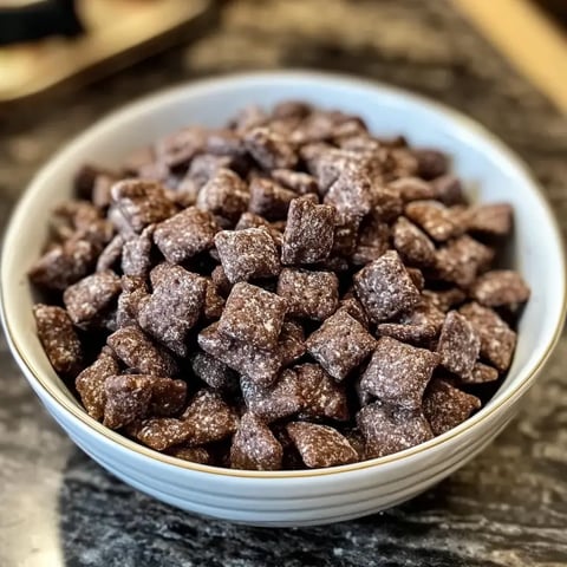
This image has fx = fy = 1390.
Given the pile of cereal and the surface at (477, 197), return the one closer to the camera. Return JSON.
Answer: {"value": "pile of cereal"}
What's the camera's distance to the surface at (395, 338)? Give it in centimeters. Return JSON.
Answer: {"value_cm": 44.6}
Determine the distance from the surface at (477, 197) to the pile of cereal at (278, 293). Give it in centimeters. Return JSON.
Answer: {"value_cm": 12.7}
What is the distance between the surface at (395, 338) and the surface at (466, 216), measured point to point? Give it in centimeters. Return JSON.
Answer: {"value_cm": 8.1}
